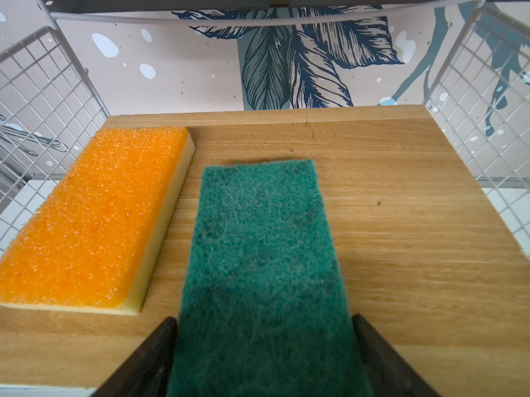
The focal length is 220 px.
Sweeping your eyes across the image from right to left, which do you reach first, the dark green sponge @ [263, 242] or the orange sponge @ [90, 228]? The dark green sponge
If the arm swaps the places of the dark green sponge @ [263, 242] and the orange sponge @ [90, 228], which way does the dark green sponge @ [263, 242] travel in the image, right or left? Left
